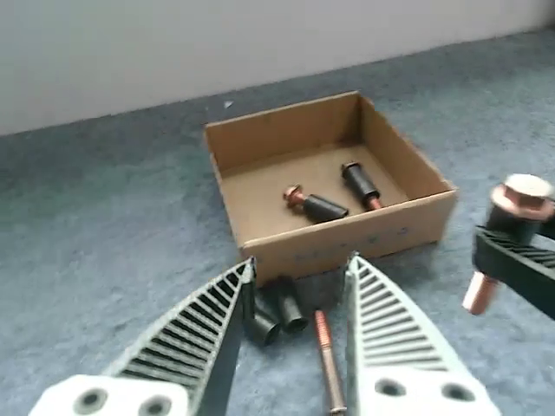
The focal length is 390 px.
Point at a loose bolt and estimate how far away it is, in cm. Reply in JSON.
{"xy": [329, 365], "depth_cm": 23.2}
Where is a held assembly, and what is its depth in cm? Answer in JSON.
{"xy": [516, 209], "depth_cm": 14.1}
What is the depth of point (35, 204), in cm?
36.9
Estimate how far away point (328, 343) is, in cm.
24.3
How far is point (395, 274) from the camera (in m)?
0.28
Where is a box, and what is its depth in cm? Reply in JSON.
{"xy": [347, 238], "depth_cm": 26.4}
